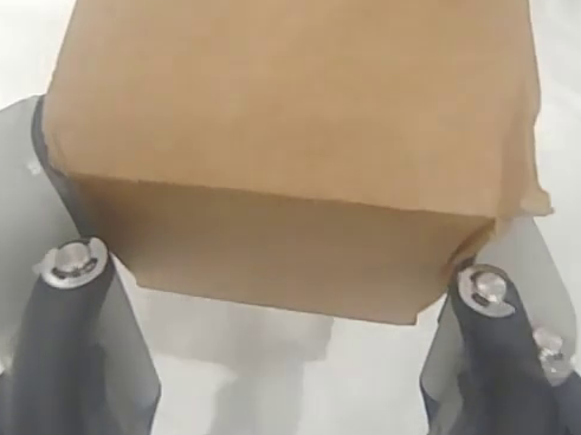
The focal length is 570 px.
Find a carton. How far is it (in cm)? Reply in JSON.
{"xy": [305, 33], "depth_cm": 8.9}
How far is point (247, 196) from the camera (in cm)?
8.3
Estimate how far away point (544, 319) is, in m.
0.091
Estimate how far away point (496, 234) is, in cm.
8.5
